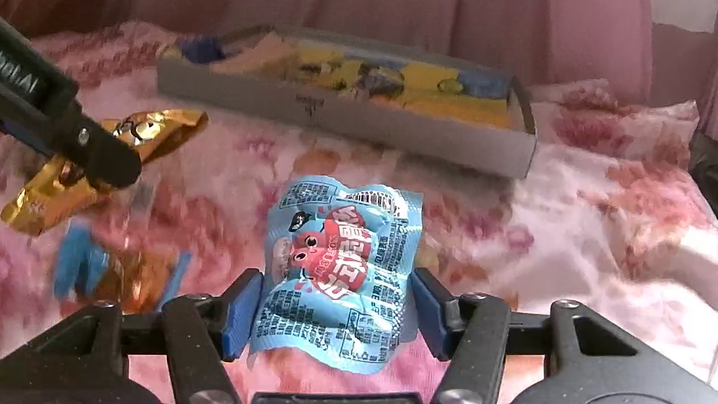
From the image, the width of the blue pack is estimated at 4.7 cm.
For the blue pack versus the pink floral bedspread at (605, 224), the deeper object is the pink floral bedspread.
